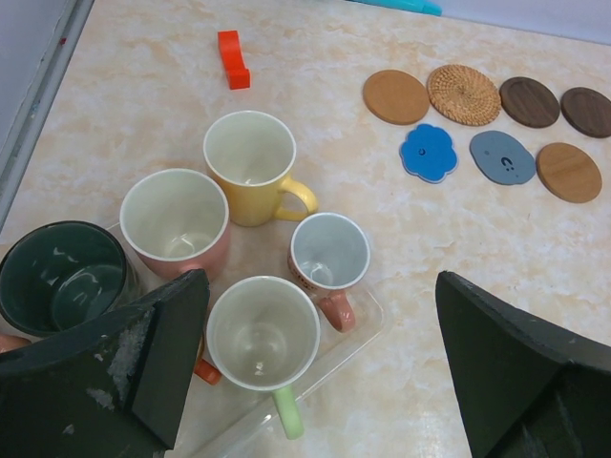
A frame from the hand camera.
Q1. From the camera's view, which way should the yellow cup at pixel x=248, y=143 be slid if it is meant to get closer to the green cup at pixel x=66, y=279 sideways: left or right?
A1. left

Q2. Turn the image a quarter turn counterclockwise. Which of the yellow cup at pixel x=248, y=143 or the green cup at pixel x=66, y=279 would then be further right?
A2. the green cup

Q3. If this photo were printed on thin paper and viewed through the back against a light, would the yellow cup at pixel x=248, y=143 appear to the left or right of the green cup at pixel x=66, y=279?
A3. left

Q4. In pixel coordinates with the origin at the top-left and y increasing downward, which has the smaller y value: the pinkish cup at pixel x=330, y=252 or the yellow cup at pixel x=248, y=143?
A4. the yellow cup

